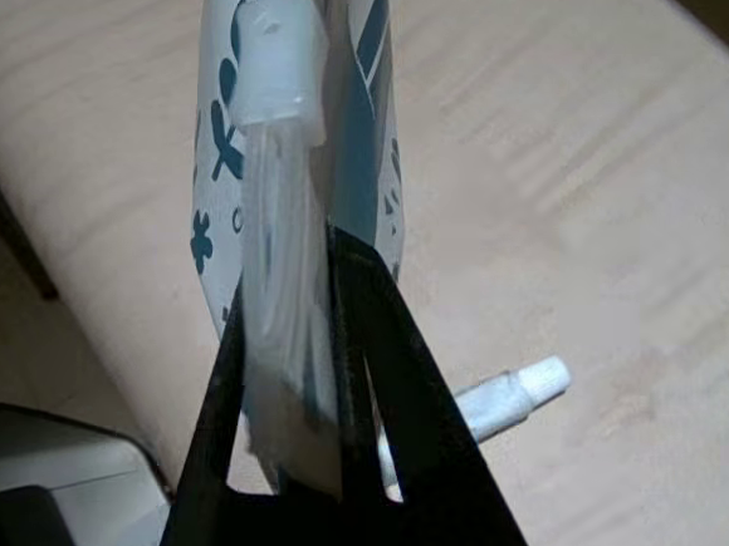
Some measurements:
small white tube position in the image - [502, 402]
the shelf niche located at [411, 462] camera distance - Can't see any shelf niche.
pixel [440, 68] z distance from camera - 26.4 cm.
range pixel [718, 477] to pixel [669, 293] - 5.0 cm.
